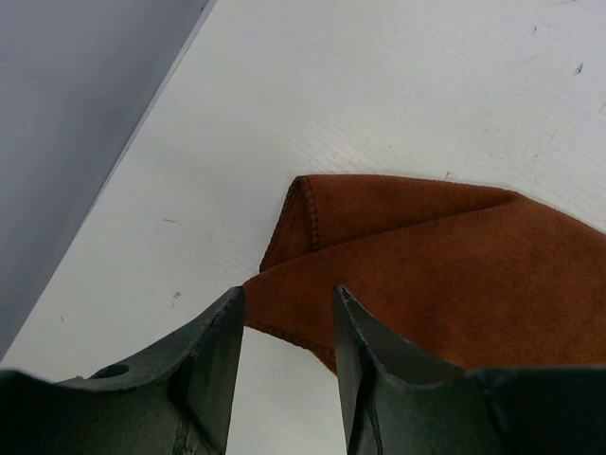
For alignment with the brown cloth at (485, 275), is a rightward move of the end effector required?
Yes
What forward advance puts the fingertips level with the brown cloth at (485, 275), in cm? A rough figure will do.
4
